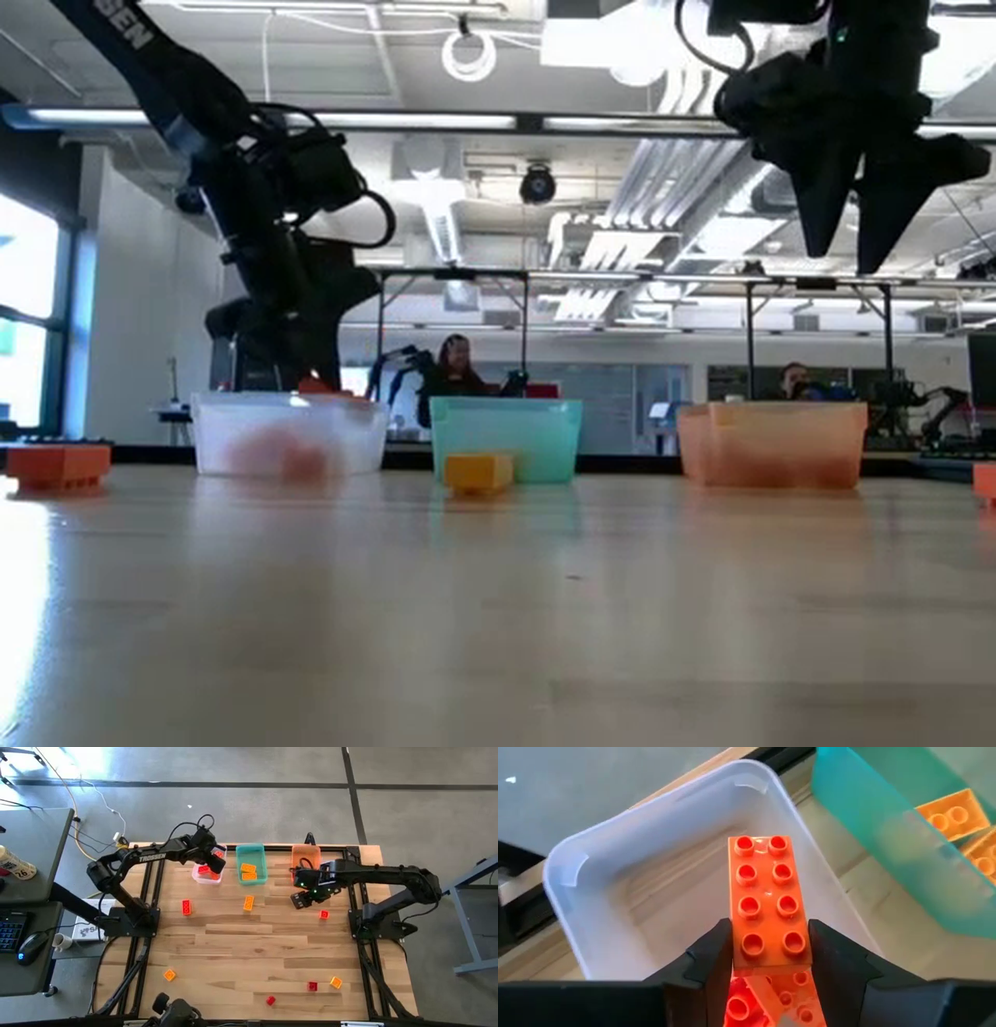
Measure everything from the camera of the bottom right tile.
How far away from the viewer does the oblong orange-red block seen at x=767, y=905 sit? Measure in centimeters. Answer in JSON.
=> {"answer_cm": 10.5}
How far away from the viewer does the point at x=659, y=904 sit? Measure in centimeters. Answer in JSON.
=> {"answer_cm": 18.5}
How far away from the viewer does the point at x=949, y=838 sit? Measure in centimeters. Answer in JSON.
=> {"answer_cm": 17.9}
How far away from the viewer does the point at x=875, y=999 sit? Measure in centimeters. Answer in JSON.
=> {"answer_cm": 5.7}
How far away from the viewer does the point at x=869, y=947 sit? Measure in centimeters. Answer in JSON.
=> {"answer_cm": 12.5}
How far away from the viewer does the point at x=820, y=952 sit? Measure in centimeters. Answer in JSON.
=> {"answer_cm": 8.6}
